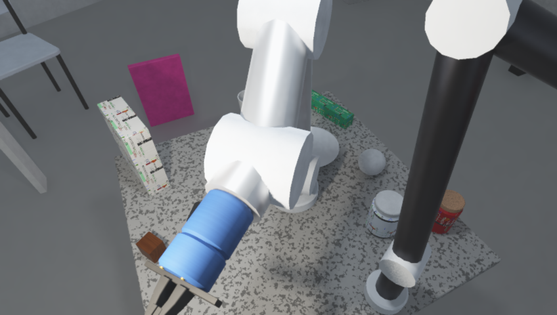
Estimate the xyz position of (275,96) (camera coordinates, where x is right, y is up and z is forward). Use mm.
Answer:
(-4, 74, 401)

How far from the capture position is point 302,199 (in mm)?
823

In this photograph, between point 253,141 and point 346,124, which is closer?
point 253,141

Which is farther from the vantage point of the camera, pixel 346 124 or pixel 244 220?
pixel 346 124

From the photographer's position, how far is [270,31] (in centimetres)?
42.6

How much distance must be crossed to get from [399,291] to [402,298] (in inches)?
1.88

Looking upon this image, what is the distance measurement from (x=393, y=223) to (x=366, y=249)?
9.2cm

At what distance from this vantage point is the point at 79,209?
69.85 inches

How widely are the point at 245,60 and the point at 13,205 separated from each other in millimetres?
1901

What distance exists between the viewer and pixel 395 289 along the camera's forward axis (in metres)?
0.613

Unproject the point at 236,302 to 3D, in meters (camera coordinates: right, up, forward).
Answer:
(-0.087, -0.305, 0.685)

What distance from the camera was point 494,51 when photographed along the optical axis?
0.985 ft

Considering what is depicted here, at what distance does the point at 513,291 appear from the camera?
1.453 metres

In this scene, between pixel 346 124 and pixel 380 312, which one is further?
pixel 346 124

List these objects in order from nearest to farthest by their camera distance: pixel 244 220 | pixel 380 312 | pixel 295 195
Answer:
1. pixel 244 220
2. pixel 295 195
3. pixel 380 312

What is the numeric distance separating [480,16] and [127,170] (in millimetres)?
916

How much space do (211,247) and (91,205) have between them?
1.751 metres

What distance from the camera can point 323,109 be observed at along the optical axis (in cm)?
108.0

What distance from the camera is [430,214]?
1.485 ft

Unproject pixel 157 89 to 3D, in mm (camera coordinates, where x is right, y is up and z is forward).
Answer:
(-761, 429, 2066)

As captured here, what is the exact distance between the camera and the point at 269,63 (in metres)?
0.412

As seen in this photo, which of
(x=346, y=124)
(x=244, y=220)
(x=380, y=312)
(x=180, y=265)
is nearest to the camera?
(x=180, y=265)

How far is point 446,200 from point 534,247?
4.197 ft
